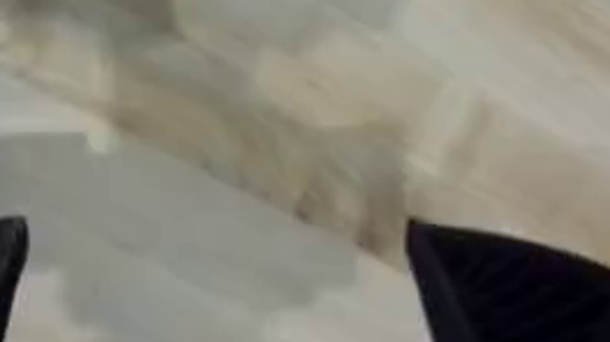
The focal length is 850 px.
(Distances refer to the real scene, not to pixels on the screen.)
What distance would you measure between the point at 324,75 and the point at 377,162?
0.05 m

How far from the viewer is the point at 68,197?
1.144 feet

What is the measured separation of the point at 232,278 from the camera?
378 mm

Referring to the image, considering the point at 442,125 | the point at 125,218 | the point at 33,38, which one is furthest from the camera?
the point at 442,125

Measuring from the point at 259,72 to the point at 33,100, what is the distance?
0.10m

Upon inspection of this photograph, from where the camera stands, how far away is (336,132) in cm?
38.2

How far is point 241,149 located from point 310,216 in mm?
45

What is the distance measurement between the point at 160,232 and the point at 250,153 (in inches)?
2.06

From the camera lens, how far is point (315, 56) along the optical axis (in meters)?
0.37

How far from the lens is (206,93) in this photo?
36.1cm

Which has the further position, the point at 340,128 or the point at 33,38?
the point at 340,128

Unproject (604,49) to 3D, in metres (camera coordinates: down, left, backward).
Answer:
(-0.057, -0.139, -0.417)

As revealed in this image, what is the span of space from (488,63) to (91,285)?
0.675 ft

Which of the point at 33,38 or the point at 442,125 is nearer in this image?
the point at 33,38

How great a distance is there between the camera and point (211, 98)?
0.36 meters

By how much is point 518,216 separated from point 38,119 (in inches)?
9.01

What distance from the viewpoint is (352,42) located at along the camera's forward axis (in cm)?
37.7

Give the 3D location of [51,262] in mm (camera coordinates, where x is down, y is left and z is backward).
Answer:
(39, 108, -351)

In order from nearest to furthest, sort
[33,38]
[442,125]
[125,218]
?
[33,38], [125,218], [442,125]

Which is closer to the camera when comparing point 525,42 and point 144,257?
point 144,257

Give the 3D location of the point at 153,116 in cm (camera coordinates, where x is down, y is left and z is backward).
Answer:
(-2.3, 6.5, -35.5)

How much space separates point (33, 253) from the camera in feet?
1.14

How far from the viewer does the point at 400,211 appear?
399 millimetres
